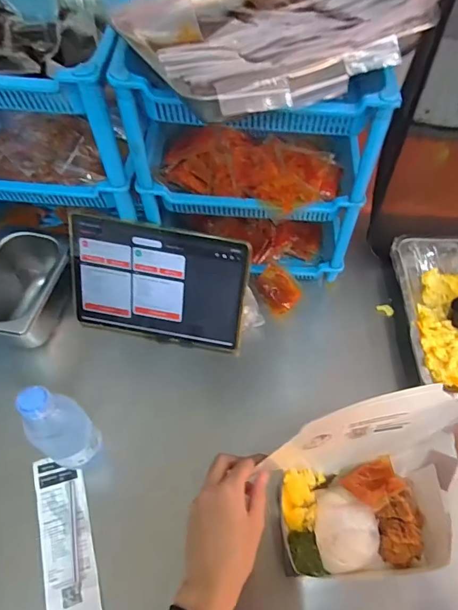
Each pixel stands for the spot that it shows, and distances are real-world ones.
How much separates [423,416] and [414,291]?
28.0 centimetres

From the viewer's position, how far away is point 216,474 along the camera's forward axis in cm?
41.5

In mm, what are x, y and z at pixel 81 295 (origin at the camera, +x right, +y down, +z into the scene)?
(-215, -9, 655)

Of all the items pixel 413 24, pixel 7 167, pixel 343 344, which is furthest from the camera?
pixel 343 344

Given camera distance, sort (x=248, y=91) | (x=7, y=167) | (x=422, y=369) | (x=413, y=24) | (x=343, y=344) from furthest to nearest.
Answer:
(x=343, y=344)
(x=7, y=167)
(x=422, y=369)
(x=413, y=24)
(x=248, y=91)

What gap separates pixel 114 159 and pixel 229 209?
0.151 meters

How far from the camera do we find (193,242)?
0.595 m

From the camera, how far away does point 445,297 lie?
66.8 cm

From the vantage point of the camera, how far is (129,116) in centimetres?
49.8

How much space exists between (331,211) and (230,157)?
0.552 ft

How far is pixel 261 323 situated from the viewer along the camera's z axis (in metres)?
0.669

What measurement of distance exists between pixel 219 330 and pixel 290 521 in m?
0.285

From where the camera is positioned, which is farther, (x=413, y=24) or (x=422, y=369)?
(x=422, y=369)

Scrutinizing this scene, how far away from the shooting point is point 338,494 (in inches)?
18.70

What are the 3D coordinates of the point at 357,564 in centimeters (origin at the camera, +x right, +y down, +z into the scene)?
(14.1, 28.5, 41.9)

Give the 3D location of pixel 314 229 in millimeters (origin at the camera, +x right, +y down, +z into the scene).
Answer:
(158, -133, 764)

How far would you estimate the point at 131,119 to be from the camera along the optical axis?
500mm

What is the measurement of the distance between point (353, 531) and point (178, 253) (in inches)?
16.55

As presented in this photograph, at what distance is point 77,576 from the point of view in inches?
18.28

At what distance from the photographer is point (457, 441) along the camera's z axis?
0.441 m

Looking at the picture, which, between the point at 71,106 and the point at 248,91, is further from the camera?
the point at 71,106

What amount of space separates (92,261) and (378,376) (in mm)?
488

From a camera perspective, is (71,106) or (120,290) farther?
(120,290)
